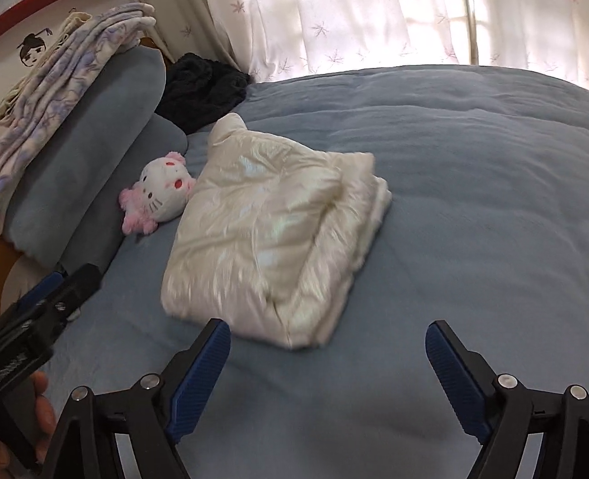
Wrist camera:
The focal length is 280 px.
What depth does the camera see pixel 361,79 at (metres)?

1.397

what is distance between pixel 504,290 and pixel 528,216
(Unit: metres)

0.242

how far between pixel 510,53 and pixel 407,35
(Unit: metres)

0.681

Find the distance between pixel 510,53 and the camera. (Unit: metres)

1.044

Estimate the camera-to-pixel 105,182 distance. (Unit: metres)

0.969

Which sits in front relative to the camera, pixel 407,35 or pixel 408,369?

pixel 408,369

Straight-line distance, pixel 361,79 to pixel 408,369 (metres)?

1.507

